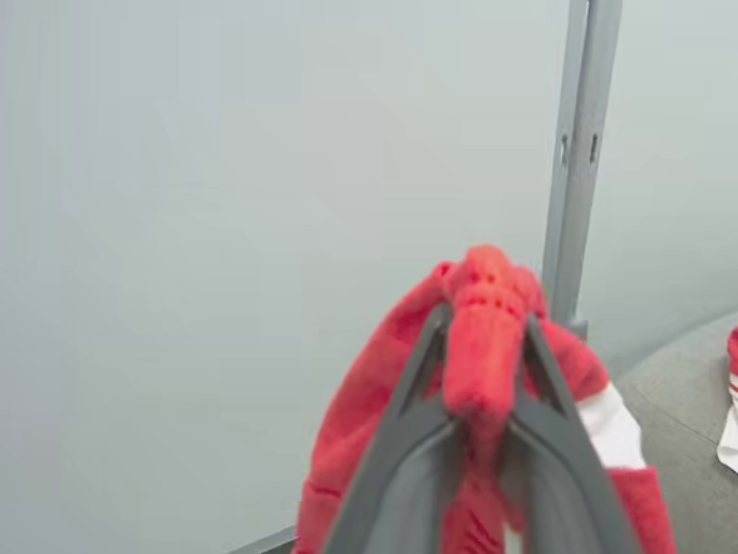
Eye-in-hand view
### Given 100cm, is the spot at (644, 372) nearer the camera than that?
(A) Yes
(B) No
(A)

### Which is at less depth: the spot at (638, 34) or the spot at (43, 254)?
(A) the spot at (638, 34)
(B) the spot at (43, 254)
(B)

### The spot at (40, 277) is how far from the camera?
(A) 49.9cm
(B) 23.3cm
(A)

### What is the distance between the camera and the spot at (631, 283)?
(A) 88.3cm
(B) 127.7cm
(A)

